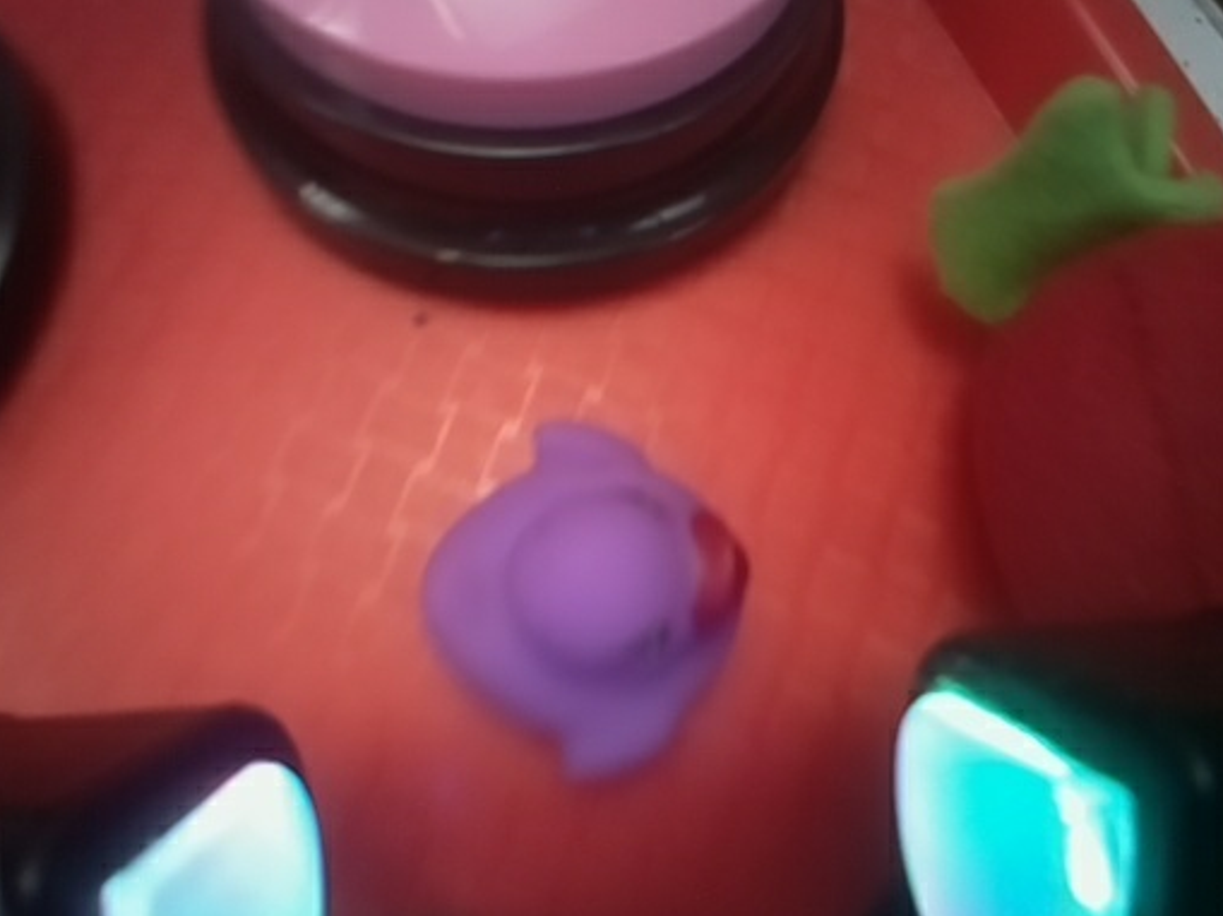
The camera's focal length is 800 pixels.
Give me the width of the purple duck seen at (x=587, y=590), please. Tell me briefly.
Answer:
Just about 30 mm.
